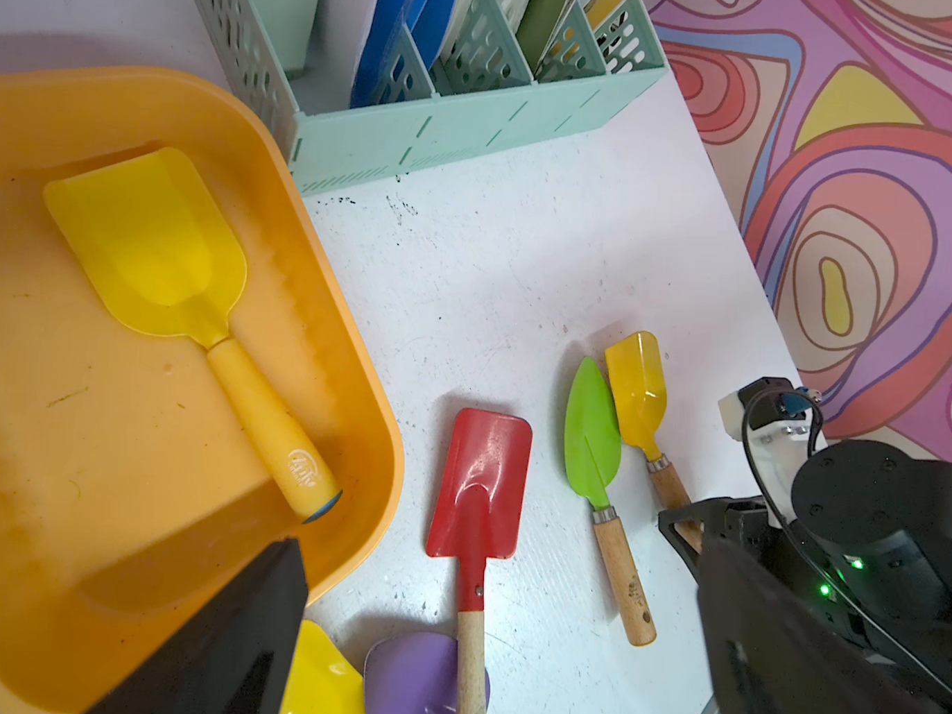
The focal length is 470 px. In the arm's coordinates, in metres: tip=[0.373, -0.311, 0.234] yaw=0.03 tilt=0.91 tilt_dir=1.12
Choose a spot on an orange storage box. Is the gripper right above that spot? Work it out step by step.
Orange storage box: at (81, 495)
Where the gripper would land: (322, 505)
Gap right in the picture ≈ -0.103 m
Gap up in the picture ≈ 0.006 m
Picture right, in the arm's axes = (cos(yaw), sin(yaw)) = (cos(0.03), sin(0.03)) = (1.000, 0.030)
Picture up, in the arm's axes = (-sin(yaw), cos(yaw)) = (-0.030, 1.000)
Move = gap right · picture right + gap up · picture up = -0.103 · (1.000, 0.030) + 0.006 · (-0.030, 1.000) = (-0.103, 0.003) m
New position = tip + move = (0.373, -0.311) + (-0.103, 0.003) = (0.270, -0.308) m
Distance to move = √((-0.103)² + 0.003²) = 0.103 m
Lined up (within 0.02 m)? 0.103 ≥ 0.02, so no
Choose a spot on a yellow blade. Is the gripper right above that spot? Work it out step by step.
Yellow blade: at (145, 230)
Where the gripper would land: (322, 505)
Gap right in the picture ≈ -0.096 m
Gap up in the picture ≈ 0.124 m
Picture right, in the arm's axes = (cos(yaw), sin(yaw)) = (cos(0.03), sin(0.03)) = (1.000, 0.030)
Picture up, in the arm's axes = (-sin(yaw), cos(yaw)) = (-0.030, 1.000)
Move = gap right · picture right + gap up · picture up = -0.096 · (1.000, 0.030) + 0.124 · (-0.030, 1.000) = (-0.100, 0.121) m
New position = tip + move = (0.373, -0.311) + (-0.100, 0.121) = (0.273, -0.190) m
Distance to move = √((-0.100)² + 0.121²) = 0.157 m
Lined up (within 0.02 m)? 0.157 ≥ 0.02, so no
